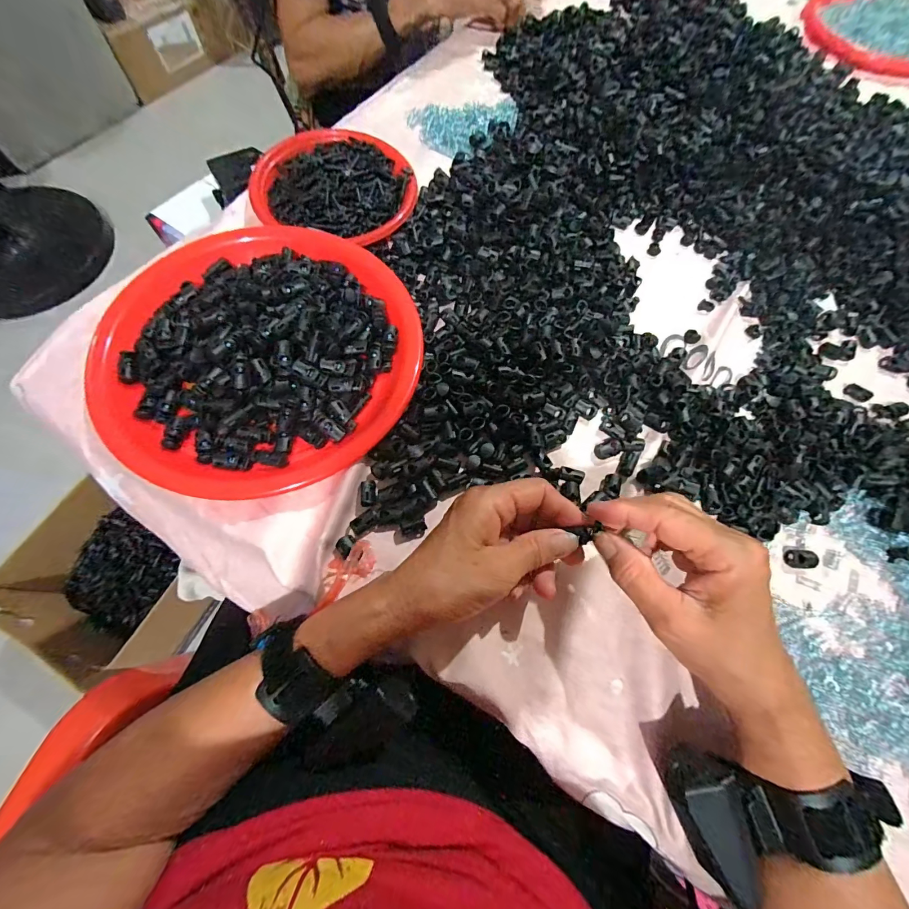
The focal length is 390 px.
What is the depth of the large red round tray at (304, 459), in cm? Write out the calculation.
Endpoints: (84, 367), (422, 367)
Actual size: about 27.6 cm
Size in the image = 422 - 84 = 338 px
Depth = focal length * actual size / size in the image = 390 * 27.6 / 338 = 31.8 cm
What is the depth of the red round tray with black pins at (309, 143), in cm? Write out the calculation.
Endpoints: (254, 167), (417, 201)
Actual size: about 17.0 cm
Size in the image = sqrt((417 - 254)^2 + (201 - 167)^2) = 167 px
Depth = focal length * actual size / size in the image = 390 * 17.0 / 167 = 39.7 cm
